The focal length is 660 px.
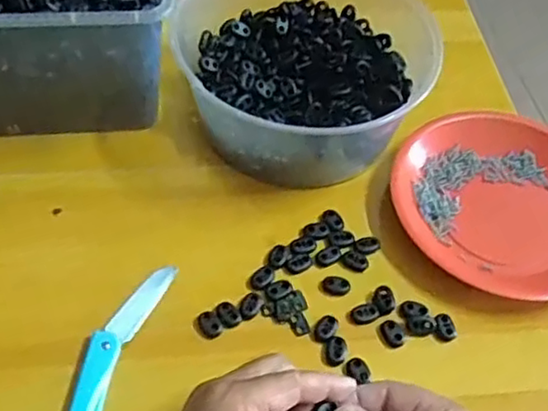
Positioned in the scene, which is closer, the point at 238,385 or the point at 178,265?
the point at 238,385

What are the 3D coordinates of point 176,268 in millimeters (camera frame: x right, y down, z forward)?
(-77, 50, 527)

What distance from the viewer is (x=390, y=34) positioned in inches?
24.65

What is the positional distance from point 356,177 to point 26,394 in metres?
0.312

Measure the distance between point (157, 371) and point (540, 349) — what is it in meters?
0.286

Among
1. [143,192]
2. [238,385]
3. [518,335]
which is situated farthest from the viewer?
[143,192]

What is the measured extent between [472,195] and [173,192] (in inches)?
10.34

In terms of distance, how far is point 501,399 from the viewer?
48.8 centimetres

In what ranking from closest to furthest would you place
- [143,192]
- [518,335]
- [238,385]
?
[238,385] → [518,335] → [143,192]

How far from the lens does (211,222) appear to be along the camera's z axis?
0.557 meters

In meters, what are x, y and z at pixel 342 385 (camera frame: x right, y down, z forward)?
(0.041, 0.108, 0.398)

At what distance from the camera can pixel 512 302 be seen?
511 mm

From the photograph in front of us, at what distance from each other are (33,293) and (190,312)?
0.401ft

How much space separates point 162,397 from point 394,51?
1.210 ft

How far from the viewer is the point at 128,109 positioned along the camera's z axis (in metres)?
0.585

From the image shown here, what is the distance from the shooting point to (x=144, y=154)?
0.597 meters

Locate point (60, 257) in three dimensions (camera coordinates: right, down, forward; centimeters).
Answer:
(-16.9, 4.1, 53.0)

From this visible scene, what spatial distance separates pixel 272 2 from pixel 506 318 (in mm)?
366

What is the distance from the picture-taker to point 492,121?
63.3 centimetres

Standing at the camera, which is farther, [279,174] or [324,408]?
[279,174]

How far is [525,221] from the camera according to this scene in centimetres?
57.2

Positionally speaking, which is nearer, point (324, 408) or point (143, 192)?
point (324, 408)

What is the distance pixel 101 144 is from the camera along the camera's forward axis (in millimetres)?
609
